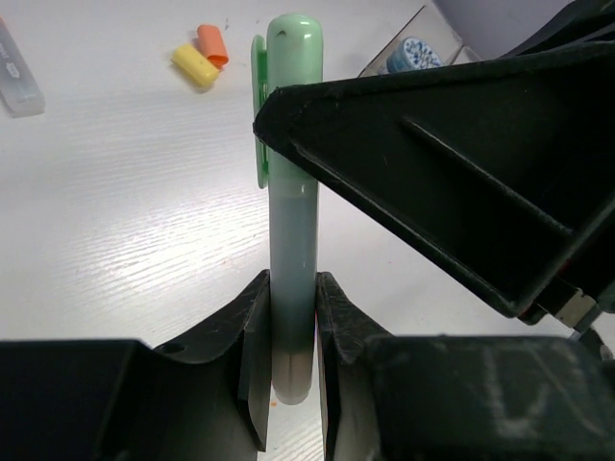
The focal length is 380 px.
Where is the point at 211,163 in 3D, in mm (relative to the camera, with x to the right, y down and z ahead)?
(-87, -64, 333)

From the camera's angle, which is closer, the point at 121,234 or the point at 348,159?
the point at 348,159

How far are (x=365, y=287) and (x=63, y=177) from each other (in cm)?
26.7

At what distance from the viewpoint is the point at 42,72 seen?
0.956 feet

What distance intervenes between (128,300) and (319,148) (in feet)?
0.740

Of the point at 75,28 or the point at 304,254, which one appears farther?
the point at 75,28

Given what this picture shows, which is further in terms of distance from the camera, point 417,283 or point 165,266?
point 417,283

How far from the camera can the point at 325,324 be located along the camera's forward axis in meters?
0.090

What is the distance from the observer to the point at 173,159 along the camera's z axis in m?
0.317

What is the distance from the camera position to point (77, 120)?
0.290 m

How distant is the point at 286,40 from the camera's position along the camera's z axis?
8.7cm

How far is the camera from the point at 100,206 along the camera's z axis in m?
0.275

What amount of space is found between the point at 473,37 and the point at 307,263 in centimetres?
76.2

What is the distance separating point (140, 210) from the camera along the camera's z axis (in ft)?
0.945

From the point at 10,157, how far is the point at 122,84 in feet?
0.358

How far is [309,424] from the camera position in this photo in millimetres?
288

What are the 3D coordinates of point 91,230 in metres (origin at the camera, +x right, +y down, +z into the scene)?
(-0.156, -0.004, 0.266)

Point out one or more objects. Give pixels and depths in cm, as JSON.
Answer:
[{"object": "yellow eraser", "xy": [194, 66], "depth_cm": 34.6}, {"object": "green pen", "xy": [293, 192], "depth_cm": 9.9}, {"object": "orange eraser", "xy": [212, 44], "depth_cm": 36.3}]
